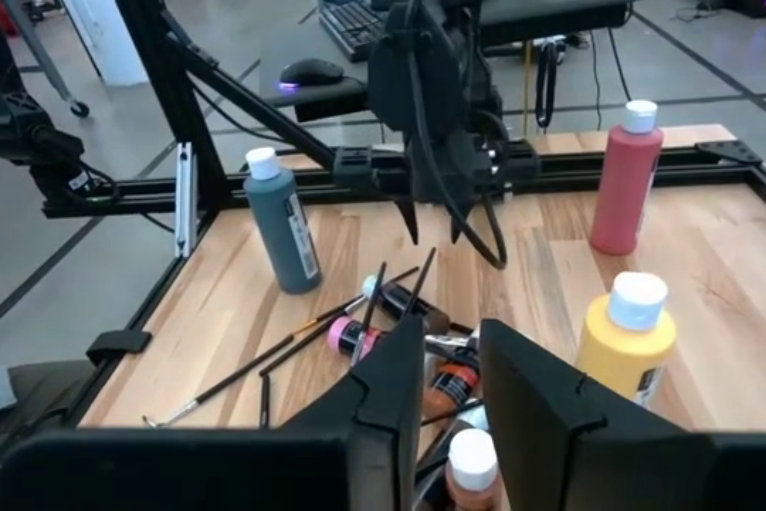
(1) What two moves in the plane perpendicular to the gripper's axis would put the TCP in line with the pink-red bottle seen at (633, 136)?
1: 205 mm to the left; 9 mm up 2: 205 mm to the right; 9 mm up
Solution: 2
(2) In the direction the gripper is pointing, how far off is the pink-red bottle seen at (633, 136)?
1: 185 mm 2: 358 mm
Solution: 2
